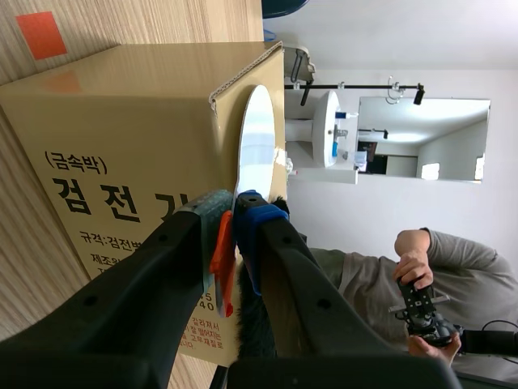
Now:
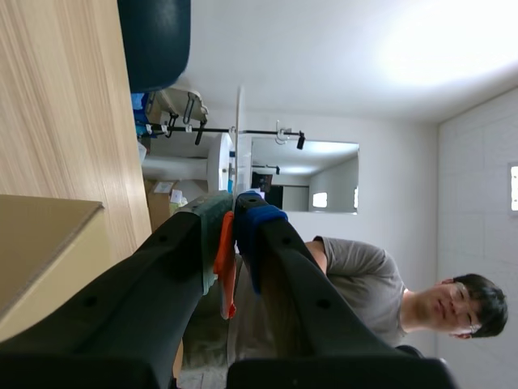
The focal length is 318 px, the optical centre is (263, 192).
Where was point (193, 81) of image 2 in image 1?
[302, 37]
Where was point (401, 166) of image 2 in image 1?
out of view
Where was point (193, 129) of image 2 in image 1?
[300, 86]
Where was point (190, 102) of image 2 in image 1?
[298, 59]
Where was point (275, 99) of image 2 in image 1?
[390, 53]
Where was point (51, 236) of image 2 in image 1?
[244, 54]
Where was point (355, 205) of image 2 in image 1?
[478, 176]
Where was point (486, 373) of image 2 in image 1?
out of view
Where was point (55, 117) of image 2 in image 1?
[210, 13]
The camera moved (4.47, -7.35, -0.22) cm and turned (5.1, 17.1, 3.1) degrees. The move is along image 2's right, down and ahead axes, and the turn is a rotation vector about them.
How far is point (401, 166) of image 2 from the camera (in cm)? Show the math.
Match in image 1: out of view, so can't triangulate
Estimated depth ~ 246.9 cm
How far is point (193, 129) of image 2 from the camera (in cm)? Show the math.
Match in image 1: (300, 86)
Lens distortion: small
Corrected for the turn = (300, 86) rotated by (-5.1, -17.1, -3.1) degrees = (200, 116)
Parallax in y = 116 - 129 = -13 px
Pixels from centre = 116 - 192 = -76 px
Depth = (focal length * move down - pixels from centre * move ahead) / parallax = (318 * (-7.35) - (-76) * (-0.22)) / (-13) = (-2337.3 - 16.72) / (-13) = -2354.02 / (-13) = 181.1 cm
